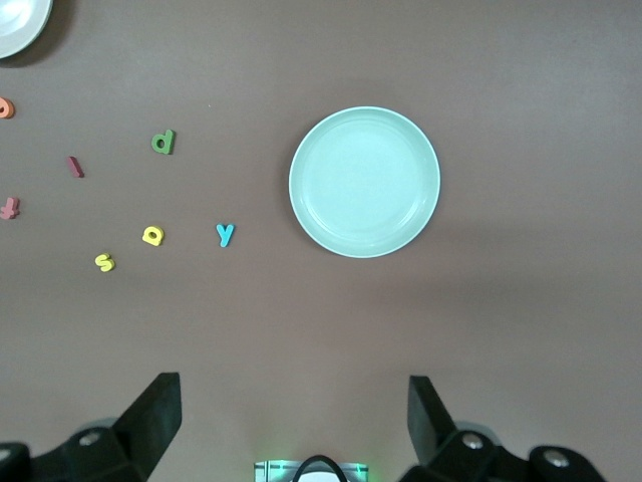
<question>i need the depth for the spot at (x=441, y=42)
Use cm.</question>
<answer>I'd say 48.9 centimeters.</answer>
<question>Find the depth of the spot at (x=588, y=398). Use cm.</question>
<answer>Somewhere near 63.8 centimeters.</answer>
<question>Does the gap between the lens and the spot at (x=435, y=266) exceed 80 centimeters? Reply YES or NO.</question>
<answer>NO</answer>
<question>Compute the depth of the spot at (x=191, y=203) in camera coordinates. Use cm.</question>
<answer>54.1 centimeters, roughly.</answer>
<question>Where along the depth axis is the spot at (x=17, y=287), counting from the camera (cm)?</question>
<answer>Maybe 57.2 centimeters.</answer>
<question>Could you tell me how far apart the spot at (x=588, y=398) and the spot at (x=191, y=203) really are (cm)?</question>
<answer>It's about 70.5 centimeters.</answer>
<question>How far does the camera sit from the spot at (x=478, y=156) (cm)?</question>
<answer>The depth is 52.8 centimeters.</answer>
